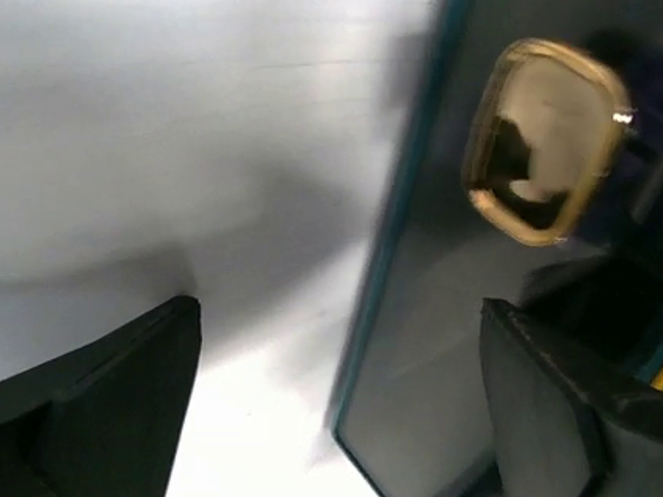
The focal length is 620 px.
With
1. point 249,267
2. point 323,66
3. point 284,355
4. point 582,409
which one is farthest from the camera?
point 284,355

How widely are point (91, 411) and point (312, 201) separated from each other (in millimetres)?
77

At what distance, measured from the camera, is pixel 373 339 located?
0.207 meters

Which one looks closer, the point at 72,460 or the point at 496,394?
the point at 72,460

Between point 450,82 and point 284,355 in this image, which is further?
point 284,355

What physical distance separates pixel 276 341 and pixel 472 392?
5.9 cm

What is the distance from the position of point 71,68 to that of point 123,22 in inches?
0.43

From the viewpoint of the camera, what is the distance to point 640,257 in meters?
0.120

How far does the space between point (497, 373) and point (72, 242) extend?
0.089 m

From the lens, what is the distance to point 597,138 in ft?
0.352

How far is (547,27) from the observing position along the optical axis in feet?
0.400

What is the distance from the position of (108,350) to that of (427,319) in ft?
0.324

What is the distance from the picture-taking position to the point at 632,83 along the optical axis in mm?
111

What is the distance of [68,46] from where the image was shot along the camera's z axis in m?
0.096

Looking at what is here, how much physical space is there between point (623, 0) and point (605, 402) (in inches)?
2.87

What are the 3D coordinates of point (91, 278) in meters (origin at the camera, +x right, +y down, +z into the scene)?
(-0.049, 0.006, 0.128)

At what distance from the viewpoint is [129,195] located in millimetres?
120

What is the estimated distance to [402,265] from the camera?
184 mm

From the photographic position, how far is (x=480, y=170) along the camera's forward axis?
0.428 feet

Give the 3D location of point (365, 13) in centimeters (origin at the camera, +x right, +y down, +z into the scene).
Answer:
(0.7, -4.9, 12.7)

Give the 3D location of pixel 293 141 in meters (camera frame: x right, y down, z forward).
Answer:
(-0.008, -0.024, 0.138)

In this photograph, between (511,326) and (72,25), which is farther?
(511,326)

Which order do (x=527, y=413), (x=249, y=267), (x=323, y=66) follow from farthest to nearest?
(x=249, y=267) > (x=323, y=66) > (x=527, y=413)
